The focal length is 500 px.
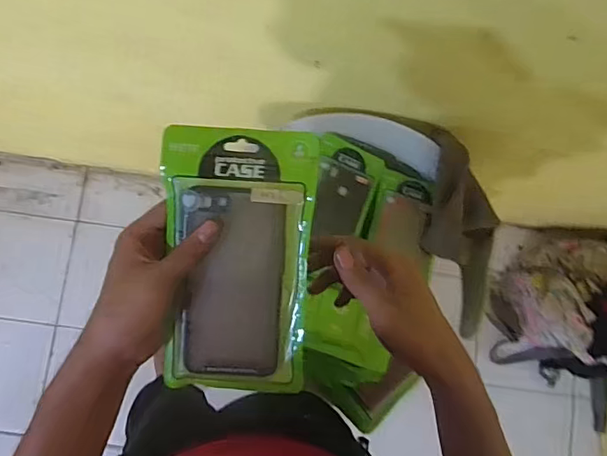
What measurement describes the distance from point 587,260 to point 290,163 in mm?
1199

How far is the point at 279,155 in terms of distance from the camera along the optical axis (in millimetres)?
369

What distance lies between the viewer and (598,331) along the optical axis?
1238 mm

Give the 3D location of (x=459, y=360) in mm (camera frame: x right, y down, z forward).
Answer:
(120, 102, 389)

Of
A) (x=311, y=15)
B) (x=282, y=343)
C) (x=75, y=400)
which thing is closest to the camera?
(x=75, y=400)

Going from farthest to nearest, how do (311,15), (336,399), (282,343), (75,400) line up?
(336,399) > (311,15) > (282,343) > (75,400)

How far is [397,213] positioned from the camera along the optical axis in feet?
2.591

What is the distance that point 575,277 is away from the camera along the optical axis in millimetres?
1292

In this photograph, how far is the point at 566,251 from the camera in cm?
136.5

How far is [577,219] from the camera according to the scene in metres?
1.600

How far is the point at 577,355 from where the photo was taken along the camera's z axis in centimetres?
126.9

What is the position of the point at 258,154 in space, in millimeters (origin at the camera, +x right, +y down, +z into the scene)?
(-33, -54, 370)

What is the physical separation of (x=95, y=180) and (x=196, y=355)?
1.199 m

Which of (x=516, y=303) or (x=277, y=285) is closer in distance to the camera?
(x=277, y=285)

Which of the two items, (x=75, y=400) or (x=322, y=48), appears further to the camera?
(x=322, y=48)

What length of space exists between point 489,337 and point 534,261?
244 millimetres

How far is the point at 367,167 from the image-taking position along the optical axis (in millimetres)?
808

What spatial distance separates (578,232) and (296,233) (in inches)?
54.51

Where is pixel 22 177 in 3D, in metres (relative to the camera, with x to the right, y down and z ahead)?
(-0.798, -0.142, 1.432)

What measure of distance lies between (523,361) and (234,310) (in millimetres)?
1267

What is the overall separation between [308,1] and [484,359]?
118.9cm

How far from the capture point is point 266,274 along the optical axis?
0.385 meters

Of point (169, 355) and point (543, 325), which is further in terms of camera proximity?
point (543, 325)
